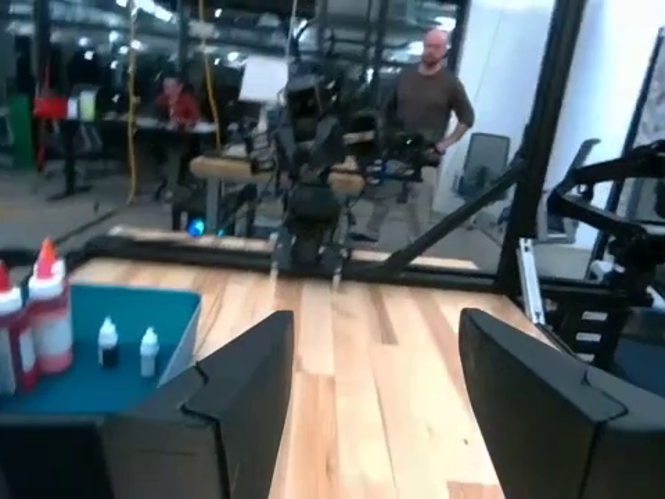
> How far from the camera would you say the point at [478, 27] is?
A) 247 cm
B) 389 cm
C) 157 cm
B
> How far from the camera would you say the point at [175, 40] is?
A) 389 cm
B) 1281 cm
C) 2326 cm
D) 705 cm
A
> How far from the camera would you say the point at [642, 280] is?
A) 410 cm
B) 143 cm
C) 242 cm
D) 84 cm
D
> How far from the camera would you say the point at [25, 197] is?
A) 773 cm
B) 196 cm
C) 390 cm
C
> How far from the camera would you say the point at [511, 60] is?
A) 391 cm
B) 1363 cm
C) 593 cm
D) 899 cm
A
